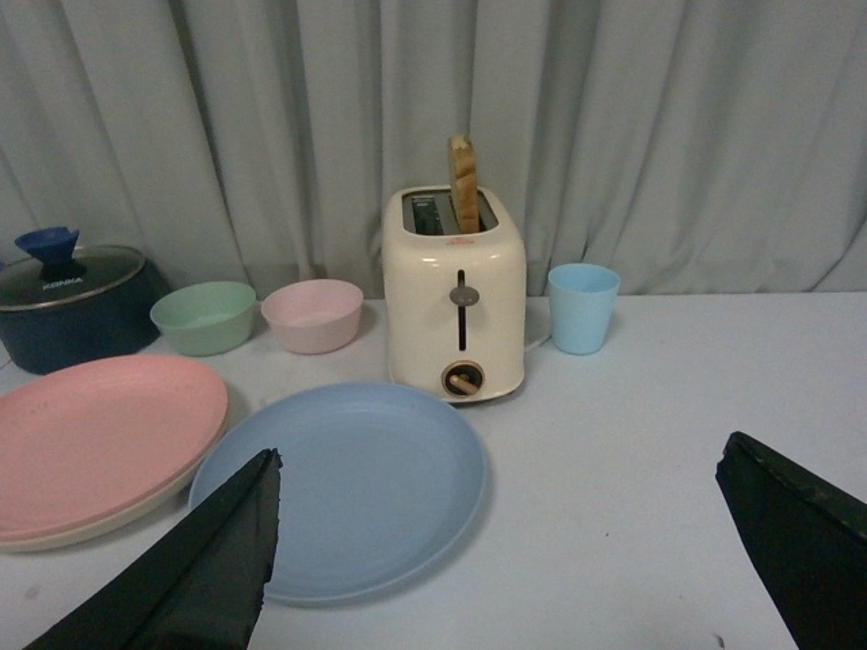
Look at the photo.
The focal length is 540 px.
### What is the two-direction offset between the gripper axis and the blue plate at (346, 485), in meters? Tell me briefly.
The gripper should go 0.080 metres left and 0.255 metres down.

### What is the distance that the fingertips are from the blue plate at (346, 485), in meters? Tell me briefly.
Distance is 0.358 metres.

